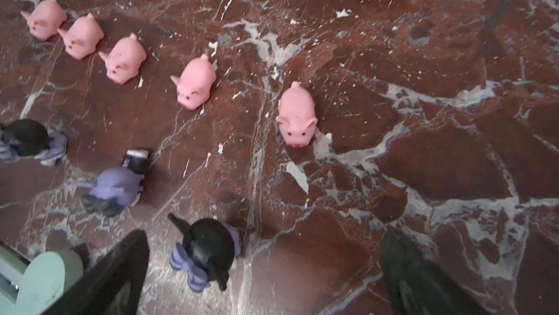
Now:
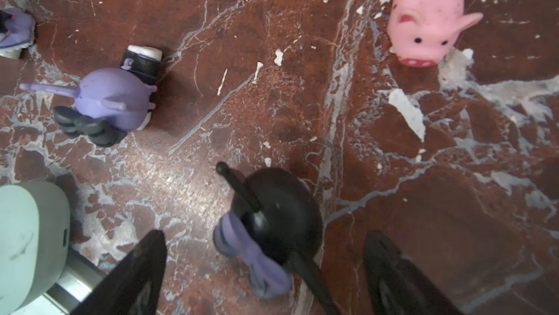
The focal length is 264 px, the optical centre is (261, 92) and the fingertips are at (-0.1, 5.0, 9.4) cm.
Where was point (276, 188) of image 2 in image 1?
[205, 228]
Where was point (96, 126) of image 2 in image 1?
[106, 204]
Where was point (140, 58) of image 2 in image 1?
[134, 158]
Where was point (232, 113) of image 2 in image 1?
[192, 188]
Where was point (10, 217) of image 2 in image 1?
[45, 273]
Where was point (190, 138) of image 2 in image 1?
[166, 208]
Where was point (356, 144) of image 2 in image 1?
[269, 200]
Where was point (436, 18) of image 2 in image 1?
[296, 121]
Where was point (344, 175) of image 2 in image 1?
[262, 222]
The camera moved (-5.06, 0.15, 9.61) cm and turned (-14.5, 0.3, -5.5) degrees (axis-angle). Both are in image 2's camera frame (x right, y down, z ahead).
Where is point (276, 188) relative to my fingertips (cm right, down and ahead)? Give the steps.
Match in image 1: (205, 228)
Lens distortion: small
With the camera's turn undone = (205, 228) rotated by (14.5, -0.3, 5.5) degrees = (200, 147)
Disparity in x = 200 - 276 = -76 px
Pixels from centre = 200 - 261 = -61 px
Depth = (focal length * move right - pixels from centre * move ahead) / disparity = (264 * (-5.06) - (-61) * 9.61) / (-76) = (-1335.84 - (-586.21)) / (-76) = -749.63 / (-76) = 9.9 cm
Right of the camera ~ 0.6 cm
Down from the camera ~ 3.4 cm
Offset = (right, down, depth) - fingertips = (0.6, 3.4, 9.9) - (-0.1, 5.0, 9.4) = (0.7, -1.6, 0.5) cm
Is that point where the fingertips would close? maybe
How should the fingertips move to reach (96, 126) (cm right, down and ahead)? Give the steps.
Match in image 1: (106, 204)
Lens distortion: small, but non-square pixels can throw off triangulation
Depth ~ 11.9 cm
Right of the camera = (x - centre x) * depth / focal length = (96 - 261) * 11.9 / 264 = -7.4 cm
Down from the camera = (y - centre y) * depth / focal length = (126 - 92) * 11.9 / 264 = 1.5 cm
Offset = (right, down, depth) - fingertips = (-7.4, 1.5, 11.9) - (-0.1, 5.0, 9.4) = (-7.3, -3.5, 2.5) cm
Is that point where the fingertips would close? no
